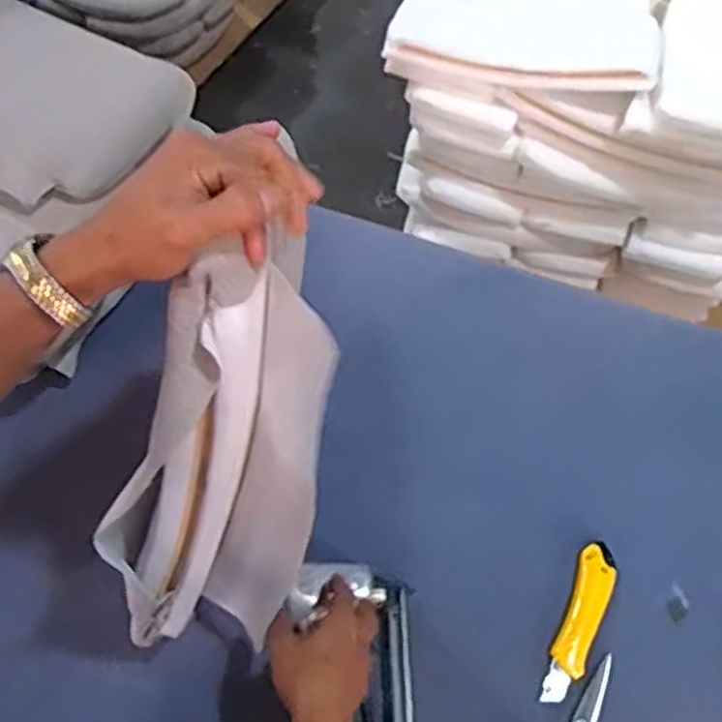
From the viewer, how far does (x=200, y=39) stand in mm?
2323

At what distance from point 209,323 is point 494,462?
520mm

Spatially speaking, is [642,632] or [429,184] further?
[429,184]

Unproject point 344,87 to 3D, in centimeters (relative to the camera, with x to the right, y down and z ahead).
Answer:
(-5.2, -84.4, 237.7)

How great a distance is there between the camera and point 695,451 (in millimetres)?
897

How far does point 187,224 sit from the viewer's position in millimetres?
410

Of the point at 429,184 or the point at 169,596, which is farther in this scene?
the point at 429,184

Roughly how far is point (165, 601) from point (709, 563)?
56.6cm

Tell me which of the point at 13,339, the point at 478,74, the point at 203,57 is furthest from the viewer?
the point at 203,57

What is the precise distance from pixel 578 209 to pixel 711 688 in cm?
97.1

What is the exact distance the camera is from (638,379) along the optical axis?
945mm

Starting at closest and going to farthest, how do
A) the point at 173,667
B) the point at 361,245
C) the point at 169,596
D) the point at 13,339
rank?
the point at 13,339, the point at 169,596, the point at 173,667, the point at 361,245

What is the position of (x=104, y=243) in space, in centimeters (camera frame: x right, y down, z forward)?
(-14.0, -6.4, 41.9)

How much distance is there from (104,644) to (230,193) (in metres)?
0.499

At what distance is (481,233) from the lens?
1.605m

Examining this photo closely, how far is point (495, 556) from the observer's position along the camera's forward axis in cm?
82.3

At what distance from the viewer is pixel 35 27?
35.88 inches

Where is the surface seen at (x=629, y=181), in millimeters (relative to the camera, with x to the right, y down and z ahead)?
(490, -327, 1404)

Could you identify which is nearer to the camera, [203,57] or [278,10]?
[203,57]

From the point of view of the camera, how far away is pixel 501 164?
1464 millimetres

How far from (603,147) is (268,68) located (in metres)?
1.421

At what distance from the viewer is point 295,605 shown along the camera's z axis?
2.352ft

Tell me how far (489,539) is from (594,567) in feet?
0.368
